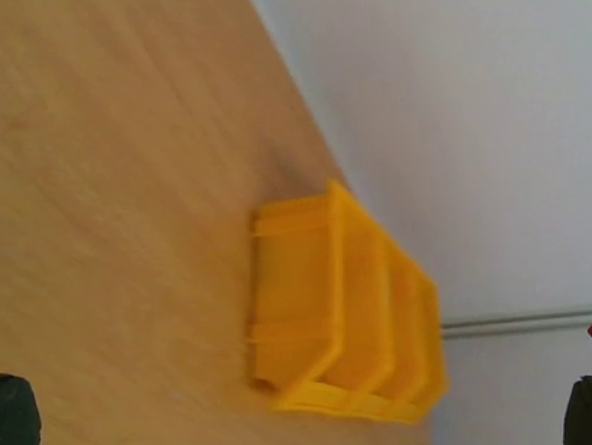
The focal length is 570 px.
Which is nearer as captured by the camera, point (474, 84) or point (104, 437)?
point (104, 437)

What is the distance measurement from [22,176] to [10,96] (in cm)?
4.1

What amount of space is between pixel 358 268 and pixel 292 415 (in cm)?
14.7

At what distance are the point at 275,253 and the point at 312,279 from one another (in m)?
0.046

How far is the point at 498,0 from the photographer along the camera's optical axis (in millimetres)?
556

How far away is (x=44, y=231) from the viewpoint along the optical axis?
0.285 m

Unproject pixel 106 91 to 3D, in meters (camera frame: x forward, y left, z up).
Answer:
(0.344, 0.116, 0.080)

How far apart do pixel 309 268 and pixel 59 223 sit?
0.205 meters

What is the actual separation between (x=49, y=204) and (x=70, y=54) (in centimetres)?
9.2

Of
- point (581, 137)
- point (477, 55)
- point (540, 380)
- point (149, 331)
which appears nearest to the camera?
point (149, 331)

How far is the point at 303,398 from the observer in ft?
1.430

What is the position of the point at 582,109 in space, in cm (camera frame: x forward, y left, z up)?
(64.1, -32.9, 13.0)

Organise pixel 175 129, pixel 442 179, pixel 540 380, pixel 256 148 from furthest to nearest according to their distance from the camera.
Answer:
pixel 540 380, pixel 442 179, pixel 256 148, pixel 175 129

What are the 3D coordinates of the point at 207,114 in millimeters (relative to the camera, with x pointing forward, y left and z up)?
(448, 71, 86)

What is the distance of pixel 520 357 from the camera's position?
94.8 centimetres

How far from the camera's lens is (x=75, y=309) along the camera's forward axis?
0.296 meters

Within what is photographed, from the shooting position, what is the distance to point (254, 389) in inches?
17.50

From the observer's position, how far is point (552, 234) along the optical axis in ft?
2.654

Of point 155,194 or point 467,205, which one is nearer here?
point 155,194

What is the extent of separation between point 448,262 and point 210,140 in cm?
55.8

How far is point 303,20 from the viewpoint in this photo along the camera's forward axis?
605mm

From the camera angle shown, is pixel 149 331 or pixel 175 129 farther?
pixel 175 129

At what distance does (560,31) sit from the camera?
0.573 m
